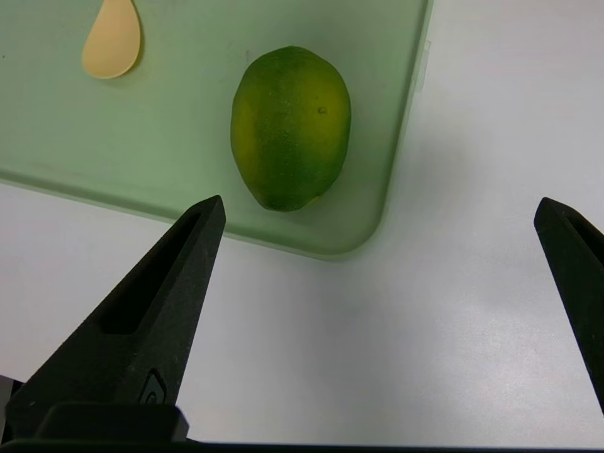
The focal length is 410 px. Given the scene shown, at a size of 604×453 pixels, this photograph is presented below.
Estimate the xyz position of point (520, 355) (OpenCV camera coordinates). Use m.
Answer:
(0.128, 0.076, 0.226)

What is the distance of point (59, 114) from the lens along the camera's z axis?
0.980ft

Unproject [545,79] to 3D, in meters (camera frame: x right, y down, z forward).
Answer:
(0.138, -0.084, 0.218)

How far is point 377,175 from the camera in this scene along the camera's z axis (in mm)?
243

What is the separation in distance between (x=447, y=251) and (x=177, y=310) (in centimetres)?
18.4

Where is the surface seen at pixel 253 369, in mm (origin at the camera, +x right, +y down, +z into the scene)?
(-31, 93, 270)

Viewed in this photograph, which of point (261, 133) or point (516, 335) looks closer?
point (261, 133)

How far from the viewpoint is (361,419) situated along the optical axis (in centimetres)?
25.2

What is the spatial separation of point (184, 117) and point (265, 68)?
9.6cm

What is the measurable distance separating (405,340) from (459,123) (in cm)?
13.4

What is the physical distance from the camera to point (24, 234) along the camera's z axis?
1.025ft

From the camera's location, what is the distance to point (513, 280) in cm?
22.5

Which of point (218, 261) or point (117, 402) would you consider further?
point (218, 261)

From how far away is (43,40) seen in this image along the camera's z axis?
300 mm

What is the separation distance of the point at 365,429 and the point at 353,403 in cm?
1.8

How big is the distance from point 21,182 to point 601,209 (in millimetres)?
379

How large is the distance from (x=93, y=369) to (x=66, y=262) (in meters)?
0.27

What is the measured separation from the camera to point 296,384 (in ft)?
0.86

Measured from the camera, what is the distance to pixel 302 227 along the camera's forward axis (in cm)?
25.6

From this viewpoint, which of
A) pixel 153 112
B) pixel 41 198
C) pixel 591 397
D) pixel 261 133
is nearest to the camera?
pixel 261 133

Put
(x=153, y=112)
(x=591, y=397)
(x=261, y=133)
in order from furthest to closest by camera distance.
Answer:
(x=153, y=112) → (x=591, y=397) → (x=261, y=133)

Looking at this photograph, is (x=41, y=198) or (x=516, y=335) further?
(x=41, y=198)

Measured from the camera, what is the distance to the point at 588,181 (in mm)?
213
